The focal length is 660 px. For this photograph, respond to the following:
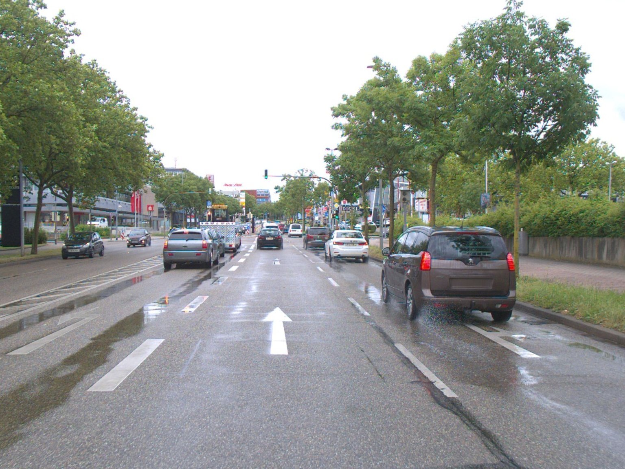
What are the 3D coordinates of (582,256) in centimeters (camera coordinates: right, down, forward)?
(1029, 80, 2544)

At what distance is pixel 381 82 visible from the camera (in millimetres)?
24966

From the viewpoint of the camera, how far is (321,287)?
17470 millimetres

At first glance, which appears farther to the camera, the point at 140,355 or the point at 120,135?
the point at 120,135

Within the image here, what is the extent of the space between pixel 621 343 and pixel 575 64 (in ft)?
29.2

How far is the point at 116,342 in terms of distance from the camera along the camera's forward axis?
890 centimetres

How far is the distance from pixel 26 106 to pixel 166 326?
22217mm

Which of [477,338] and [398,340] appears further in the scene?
[477,338]

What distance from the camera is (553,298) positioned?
503 inches

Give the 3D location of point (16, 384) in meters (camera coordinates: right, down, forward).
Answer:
(-2.97, 1.44, 6.53)

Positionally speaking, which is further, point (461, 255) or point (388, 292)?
point (388, 292)

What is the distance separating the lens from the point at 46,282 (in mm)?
18993

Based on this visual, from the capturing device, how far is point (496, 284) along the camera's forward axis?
1065cm

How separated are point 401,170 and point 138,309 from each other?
930 inches

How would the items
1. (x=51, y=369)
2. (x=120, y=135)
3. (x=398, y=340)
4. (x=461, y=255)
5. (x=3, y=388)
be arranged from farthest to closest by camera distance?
(x=120, y=135)
(x=461, y=255)
(x=398, y=340)
(x=51, y=369)
(x=3, y=388)

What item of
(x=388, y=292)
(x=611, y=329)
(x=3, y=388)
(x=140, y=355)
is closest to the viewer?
(x=3, y=388)

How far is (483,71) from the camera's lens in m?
16.6

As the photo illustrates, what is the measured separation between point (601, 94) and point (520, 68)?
6.58 ft

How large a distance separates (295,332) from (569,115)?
9.06 m

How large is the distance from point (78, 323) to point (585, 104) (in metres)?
11.6

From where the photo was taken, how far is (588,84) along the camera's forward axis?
50.5 ft

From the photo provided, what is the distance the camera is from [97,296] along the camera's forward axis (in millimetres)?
14920

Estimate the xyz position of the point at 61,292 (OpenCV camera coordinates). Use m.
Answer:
(-6.17, 1.36, 16.03)
